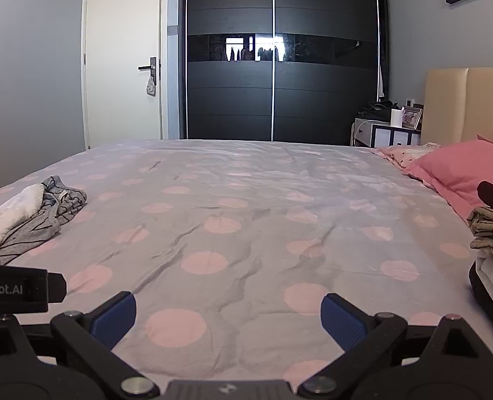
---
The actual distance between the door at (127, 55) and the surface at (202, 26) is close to 2 ft.
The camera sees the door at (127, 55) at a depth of 8 ft.
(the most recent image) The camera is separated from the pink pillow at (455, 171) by 3 ft.
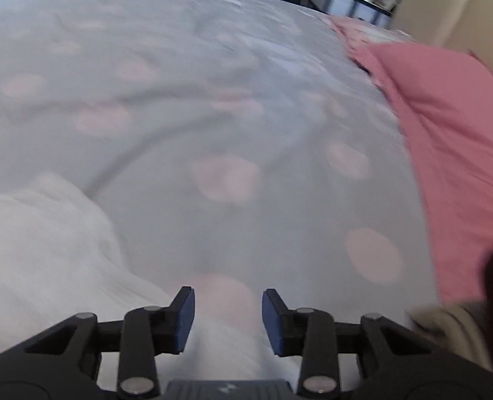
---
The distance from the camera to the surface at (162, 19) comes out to 2 ft.
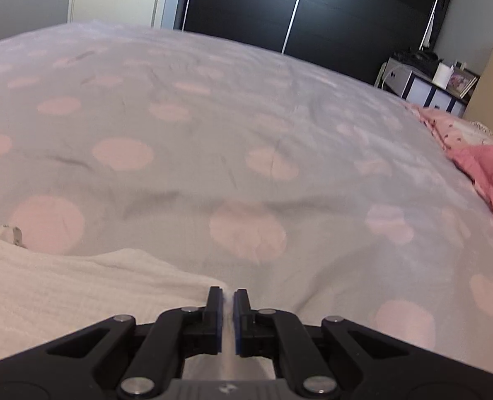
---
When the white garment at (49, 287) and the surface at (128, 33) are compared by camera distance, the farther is the surface at (128, 33).
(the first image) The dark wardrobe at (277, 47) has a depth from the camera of 8 ft.
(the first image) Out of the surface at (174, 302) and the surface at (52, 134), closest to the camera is the surface at (174, 302).
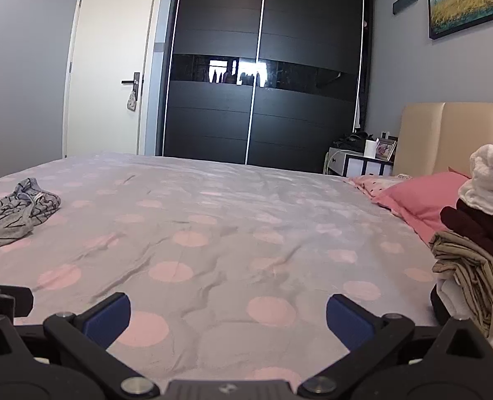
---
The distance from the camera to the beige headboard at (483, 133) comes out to 3 ft.
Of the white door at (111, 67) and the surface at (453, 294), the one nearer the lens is the surface at (453, 294).
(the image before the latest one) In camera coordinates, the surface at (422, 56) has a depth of 5 ft.
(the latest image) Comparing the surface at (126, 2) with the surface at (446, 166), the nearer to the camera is the surface at (446, 166).
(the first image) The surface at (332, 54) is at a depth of 8 ft.
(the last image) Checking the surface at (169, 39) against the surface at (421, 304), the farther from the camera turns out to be the surface at (169, 39).
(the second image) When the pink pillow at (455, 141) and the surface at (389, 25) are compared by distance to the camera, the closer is the pink pillow at (455, 141).
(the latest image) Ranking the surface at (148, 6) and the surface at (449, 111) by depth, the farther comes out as the surface at (148, 6).
